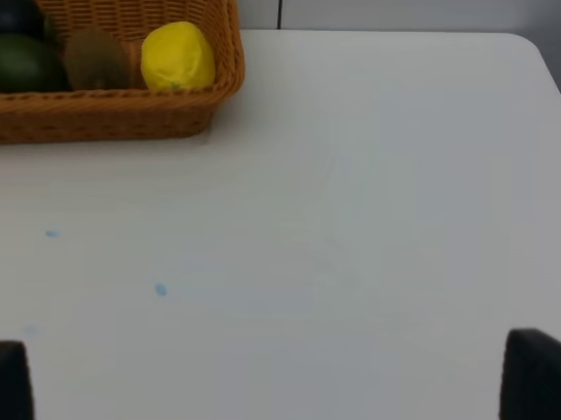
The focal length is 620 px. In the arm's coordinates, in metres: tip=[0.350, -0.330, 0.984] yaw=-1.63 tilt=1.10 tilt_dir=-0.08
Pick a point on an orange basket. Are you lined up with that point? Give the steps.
Orange basket: pixel (73, 114)
Where the gripper would land, going straight down: below the image
Error right in the image ≈ -0.118 m
Error up in the image ≈ 0.287 m
Image right, in the arm's axes = (cos(yaw), sin(yaw)) = (cos(-1.63), sin(-1.63)) = (-0.059, -0.998)
Image up, in the arm's axes = (-sin(yaw), cos(yaw)) = (0.998, -0.059)
Move = error right × image right + error up × image up = -0.118 × (-0.059, -0.998) + 0.287 × (0.998, -0.059) = (0.293, 0.101) m
Goal = tip + move = (0.350, -0.330) + (0.293, 0.101) = (0.643, -0.229) m
Distance to move = √(0.293² + 0.101²) = 0.310 m
Lined up (within 0.02 m)? 0.310 ≥ 0.02, so no
